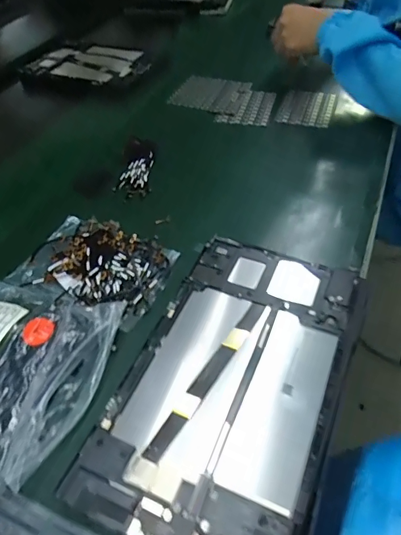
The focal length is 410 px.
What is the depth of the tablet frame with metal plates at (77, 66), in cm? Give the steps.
Edges: (31, 61), (148, 70)
True size ≈ 21.6 cm
Apparent size = √((148 - 31)² + (70 - 61)²) = 117 px
Depth = focal length · true size / apparent size = 410 · 21.6 / 117 = 75.7 cm
